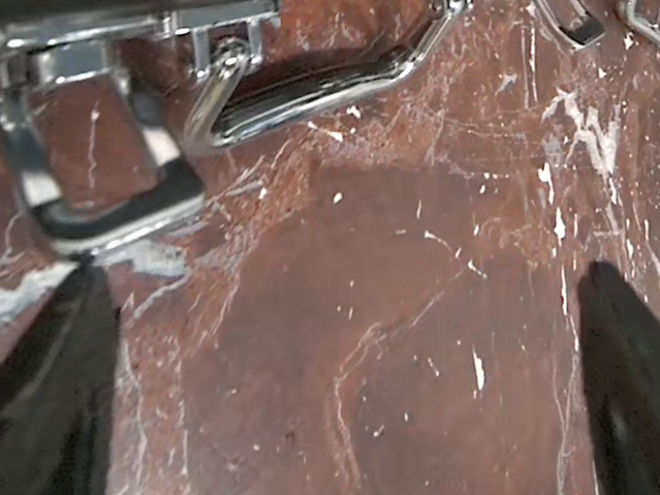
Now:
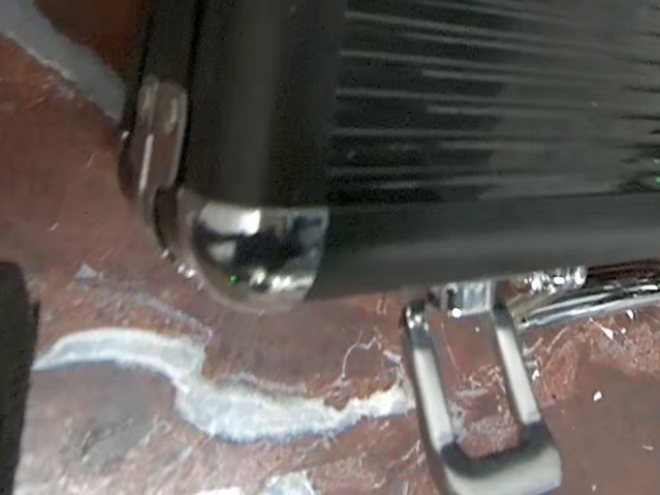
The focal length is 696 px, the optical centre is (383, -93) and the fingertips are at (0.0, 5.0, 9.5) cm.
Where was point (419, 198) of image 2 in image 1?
out of view
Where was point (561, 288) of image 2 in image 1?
[237, 73]
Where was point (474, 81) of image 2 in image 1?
out of view
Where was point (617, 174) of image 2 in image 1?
out of view
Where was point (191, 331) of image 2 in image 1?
out of view
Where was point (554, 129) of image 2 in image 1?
out of view
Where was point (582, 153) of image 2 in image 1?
out of view
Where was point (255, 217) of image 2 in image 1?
out of view
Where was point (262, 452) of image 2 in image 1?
out of view
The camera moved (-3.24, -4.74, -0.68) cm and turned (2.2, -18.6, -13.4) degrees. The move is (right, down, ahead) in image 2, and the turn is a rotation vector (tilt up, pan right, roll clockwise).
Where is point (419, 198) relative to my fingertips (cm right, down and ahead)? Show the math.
Match in image 1: out of view, so can't triangulate
Estimated depth ≈ 10.4 cm
Right of the camera ≈ 0.5 cm
Down from the camera ≈ 4.1 cm
Offset = (right, down, depth) − fingertips = (0.5, 4.1, 10.4) − (0.0, 5.0, 9.5) = (0.5, -0.9, 0.9) cm
Would closing now pinch that exact spot? maybe
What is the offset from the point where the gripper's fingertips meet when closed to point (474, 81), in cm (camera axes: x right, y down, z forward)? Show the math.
Match in image 1: out of view, so can't triangulate
Estimated depth ≈ 11.1 cm
Right of the camera ≈ 1.4 cm
Down from the camera ≈ 2.6 cm
Offset = (right, down, depth) − fingertips = (1.4, 2.6, 11.1) − (0.0, 5.0, 9.5) = (1.4, -2.4, 1.6) cm
Would closing now pinch that exact spot? no
